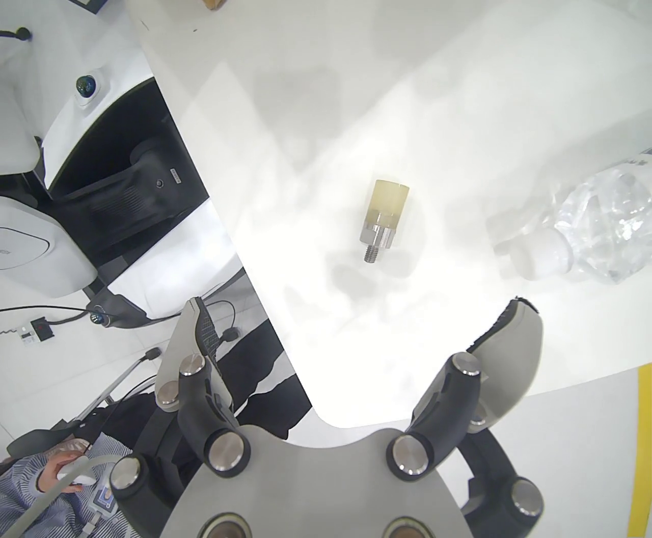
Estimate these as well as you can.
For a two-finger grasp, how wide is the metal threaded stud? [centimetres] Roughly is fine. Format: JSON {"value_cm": 3}
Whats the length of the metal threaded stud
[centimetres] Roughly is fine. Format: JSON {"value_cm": 7}
